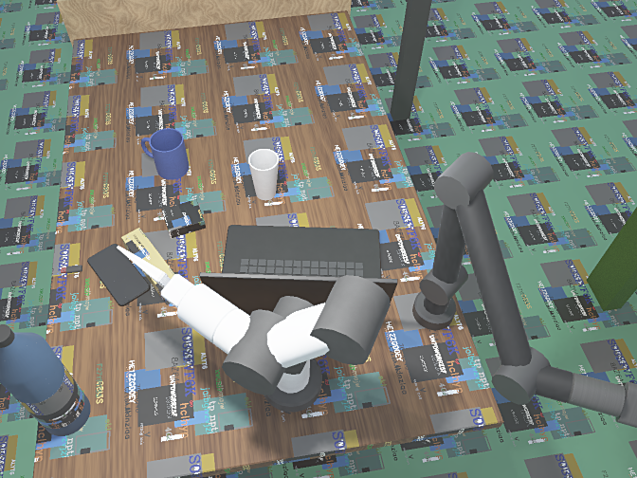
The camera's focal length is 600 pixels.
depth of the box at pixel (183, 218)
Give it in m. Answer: 1.4
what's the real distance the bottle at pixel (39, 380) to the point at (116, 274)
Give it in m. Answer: 0.4
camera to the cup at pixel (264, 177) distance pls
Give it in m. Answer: 1.4
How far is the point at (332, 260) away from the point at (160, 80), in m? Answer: 0.8
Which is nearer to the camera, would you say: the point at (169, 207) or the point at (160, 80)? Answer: point at (169, 207)
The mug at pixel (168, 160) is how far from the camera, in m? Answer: 1.4
